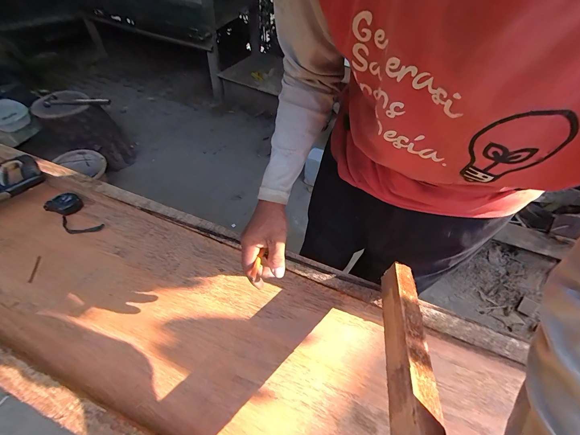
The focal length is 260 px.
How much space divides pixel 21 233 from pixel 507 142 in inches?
37.88

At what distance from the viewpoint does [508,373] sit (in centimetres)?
50.7

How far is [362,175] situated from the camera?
1.487 ft

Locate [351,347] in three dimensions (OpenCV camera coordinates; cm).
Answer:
(12.4, 26.2, 52.1)

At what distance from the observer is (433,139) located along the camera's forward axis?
26.4 centimetres

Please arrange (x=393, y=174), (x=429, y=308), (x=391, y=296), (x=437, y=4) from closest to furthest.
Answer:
(x=437, y=4) → (x=393, y=174) → (x=391, y=296) → (x=429, y=308)

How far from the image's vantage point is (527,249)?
1023 millimetres

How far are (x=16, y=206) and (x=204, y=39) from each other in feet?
5.24

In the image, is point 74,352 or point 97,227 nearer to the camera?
point 74,352

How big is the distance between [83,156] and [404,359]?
1.63 metres

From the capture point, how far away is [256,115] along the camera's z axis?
189.0 centimetres

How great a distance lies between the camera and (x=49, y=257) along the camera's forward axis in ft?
1.97

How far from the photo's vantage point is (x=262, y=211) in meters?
0.43

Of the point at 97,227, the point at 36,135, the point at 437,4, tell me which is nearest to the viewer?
the point at 437,4

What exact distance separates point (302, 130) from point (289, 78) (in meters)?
0.08

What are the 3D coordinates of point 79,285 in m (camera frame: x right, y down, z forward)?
(-0.464, 0.150, 0.570)

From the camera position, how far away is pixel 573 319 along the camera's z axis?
0.23m

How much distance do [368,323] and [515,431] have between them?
321 mm

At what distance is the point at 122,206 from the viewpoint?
0.67m

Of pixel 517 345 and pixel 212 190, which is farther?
pixel 212 190

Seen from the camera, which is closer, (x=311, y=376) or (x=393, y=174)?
(x=393, y=174)

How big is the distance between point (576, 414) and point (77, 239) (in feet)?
2.83

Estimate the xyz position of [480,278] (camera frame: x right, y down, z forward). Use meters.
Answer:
(0.808, 0.258, 1.094)
